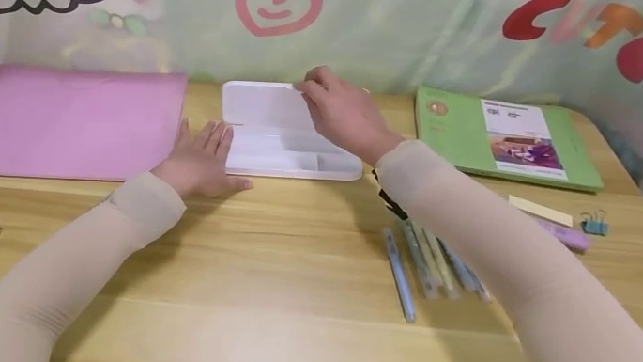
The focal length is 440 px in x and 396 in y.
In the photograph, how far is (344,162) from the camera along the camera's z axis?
0.632 m

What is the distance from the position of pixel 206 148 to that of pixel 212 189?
8.9 cm

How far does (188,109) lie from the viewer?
0.661m

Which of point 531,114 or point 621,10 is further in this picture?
point 531,114

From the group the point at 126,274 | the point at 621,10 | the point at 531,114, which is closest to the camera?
the point at 126,274

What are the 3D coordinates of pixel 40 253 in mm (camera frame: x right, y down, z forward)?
(-248, 73, 366)

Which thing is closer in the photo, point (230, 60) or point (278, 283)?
point (278, 283)

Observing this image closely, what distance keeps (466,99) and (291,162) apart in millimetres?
318

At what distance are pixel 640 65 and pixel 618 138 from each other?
132 mm

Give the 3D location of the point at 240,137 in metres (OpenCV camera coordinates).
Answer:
(-0.118, -0.069, 0.628)

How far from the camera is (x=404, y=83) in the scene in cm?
73.3

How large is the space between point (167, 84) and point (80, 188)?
244mm

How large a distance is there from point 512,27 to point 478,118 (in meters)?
0.154

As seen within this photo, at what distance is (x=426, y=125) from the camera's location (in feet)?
2.265

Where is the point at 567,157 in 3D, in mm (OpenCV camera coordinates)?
(342, -42, 695)

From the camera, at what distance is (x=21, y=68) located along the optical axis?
66.4 centimetres

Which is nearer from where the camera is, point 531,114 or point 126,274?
point 126,274

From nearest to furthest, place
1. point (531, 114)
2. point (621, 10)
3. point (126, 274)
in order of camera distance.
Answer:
point (126, 274) < point (621, 10) < point (531, 114)

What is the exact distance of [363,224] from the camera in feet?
1.951

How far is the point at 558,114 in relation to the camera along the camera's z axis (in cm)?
74.9

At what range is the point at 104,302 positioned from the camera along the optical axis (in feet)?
1.512

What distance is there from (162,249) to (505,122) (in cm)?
54.4

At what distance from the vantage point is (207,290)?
496mm
